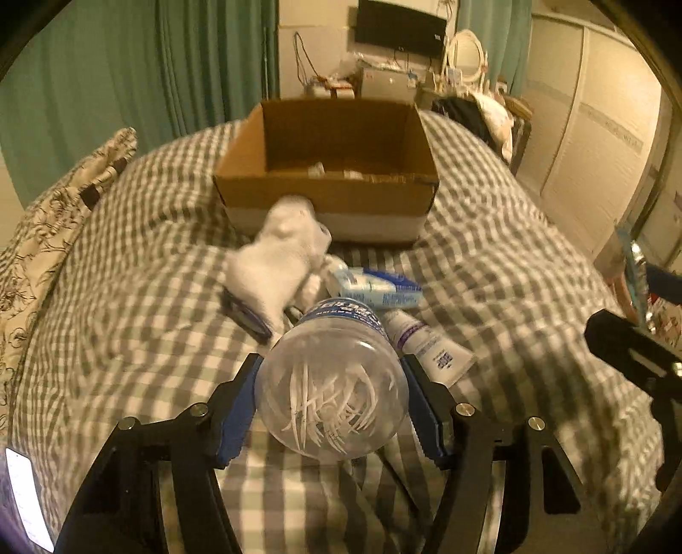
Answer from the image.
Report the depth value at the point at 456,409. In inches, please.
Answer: ~2.9 in
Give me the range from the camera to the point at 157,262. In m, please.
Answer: ~0.211 m
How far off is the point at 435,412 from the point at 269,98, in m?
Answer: ~2.268 m
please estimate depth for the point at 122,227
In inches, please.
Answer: ~10.9 in
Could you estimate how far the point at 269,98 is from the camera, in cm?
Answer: ~162.6 cm
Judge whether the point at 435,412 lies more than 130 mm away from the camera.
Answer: nope
